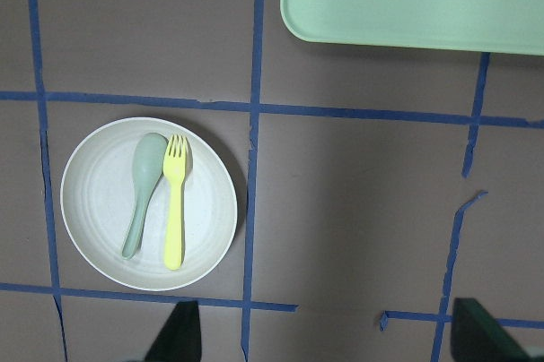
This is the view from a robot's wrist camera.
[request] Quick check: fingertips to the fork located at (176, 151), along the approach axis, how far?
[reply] roughly 30.6 centimeters
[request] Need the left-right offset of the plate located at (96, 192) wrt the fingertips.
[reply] left 24.8 centimeters
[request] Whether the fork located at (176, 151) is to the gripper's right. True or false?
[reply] false
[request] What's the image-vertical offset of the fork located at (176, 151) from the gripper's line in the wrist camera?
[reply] up 3.7 centimeters
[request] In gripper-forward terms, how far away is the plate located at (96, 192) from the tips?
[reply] roughly 32.5 centimeters
